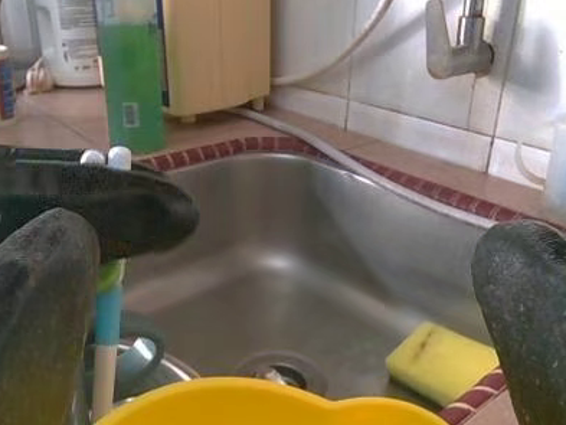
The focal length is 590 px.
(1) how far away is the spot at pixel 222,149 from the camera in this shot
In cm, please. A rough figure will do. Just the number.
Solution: 64
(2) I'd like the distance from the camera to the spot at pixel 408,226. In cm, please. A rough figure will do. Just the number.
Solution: 55
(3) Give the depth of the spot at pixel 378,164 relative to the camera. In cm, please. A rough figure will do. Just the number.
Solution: 59
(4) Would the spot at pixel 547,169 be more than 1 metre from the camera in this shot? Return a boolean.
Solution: false
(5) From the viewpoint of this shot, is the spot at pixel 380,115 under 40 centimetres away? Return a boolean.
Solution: false
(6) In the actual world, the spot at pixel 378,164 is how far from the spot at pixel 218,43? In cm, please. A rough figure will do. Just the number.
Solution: 24
